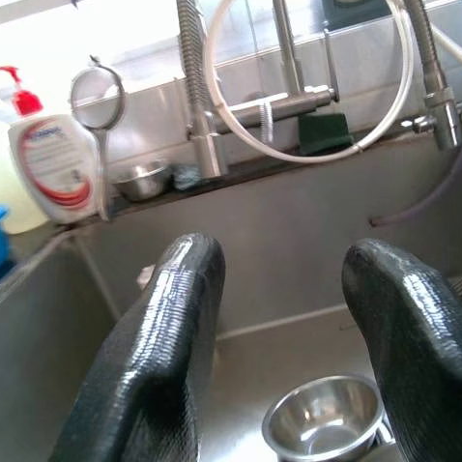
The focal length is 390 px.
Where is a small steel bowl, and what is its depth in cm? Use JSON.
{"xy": [141, 182], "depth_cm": 46.3}
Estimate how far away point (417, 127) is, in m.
0.33
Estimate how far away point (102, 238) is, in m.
0.48
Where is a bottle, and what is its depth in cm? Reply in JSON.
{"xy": [53, 148], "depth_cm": 44.3}
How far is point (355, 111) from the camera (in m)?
0.49
